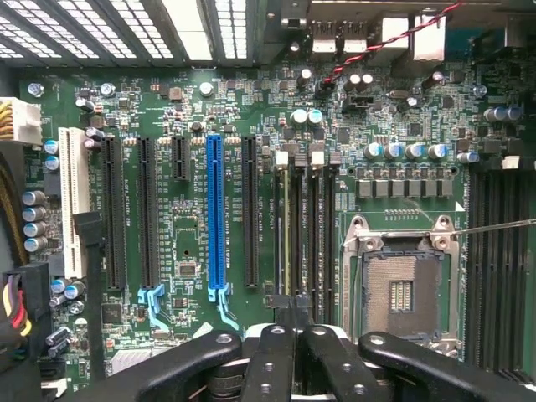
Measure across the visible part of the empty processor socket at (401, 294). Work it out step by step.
True size ≈ 4.8 cm
Edges: (365, 293), (438, 295)
Size in pixels = √((438 − 365)² + (295 − 293)²) = 73 px
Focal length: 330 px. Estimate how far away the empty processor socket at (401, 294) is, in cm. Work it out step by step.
Depth = focal length × true size ÷ size in pixels = 330 × 4.8 ÷ 73 = 21.7 cm
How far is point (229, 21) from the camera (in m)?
0.14
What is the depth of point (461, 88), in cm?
20.7
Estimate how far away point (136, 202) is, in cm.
20.2
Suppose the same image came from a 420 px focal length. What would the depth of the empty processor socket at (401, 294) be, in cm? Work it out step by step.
Depth = focal length × true size ÷ size in pixels = 420 × 4.8 ÷ 73 = 27.6 cm
